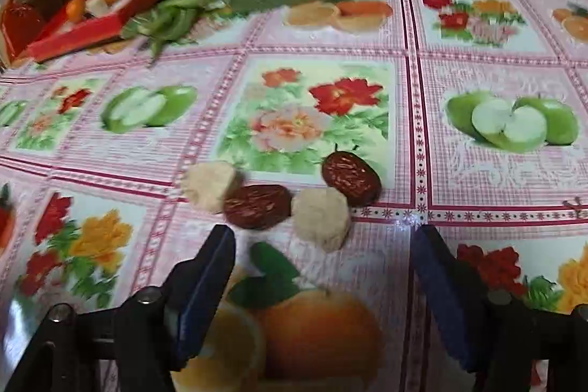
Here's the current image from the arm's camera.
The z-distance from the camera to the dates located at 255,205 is twelve centimetres.
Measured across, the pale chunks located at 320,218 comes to two centimetres.
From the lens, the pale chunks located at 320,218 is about eleven centimetres away.
